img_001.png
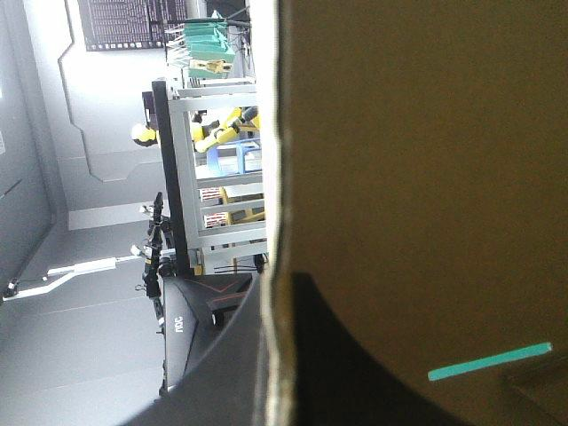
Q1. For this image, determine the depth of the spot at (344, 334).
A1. 0.3 feet, roughly.

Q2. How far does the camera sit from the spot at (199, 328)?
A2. Roughly 5.0 feet.

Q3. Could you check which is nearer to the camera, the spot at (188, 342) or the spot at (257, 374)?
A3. The closer one is the spot at (257, 374).

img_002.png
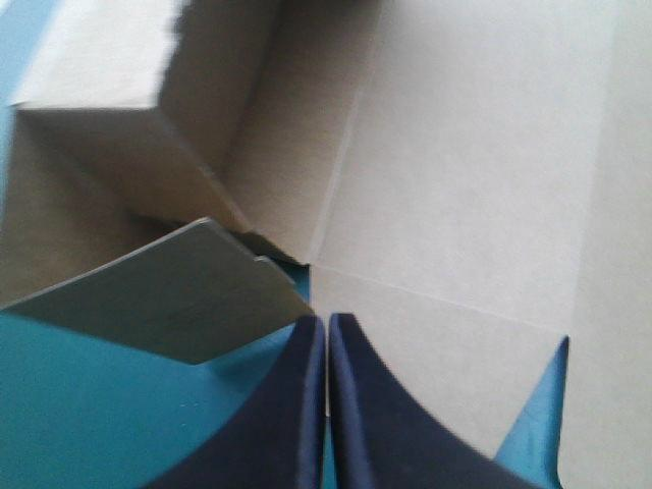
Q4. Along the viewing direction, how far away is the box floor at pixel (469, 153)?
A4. Depth: 1.2 feet.

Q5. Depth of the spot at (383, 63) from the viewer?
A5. Maybe 1.4 feet.

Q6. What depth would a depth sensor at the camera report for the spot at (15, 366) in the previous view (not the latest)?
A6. Somewhere near 11.3 feet.

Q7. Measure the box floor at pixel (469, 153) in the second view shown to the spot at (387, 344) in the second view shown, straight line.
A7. Roughly 0.5 feet.

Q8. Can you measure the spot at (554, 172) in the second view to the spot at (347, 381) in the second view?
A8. Roughly 1.1 feet.

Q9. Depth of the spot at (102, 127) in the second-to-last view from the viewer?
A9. Close to 16.4 feet.

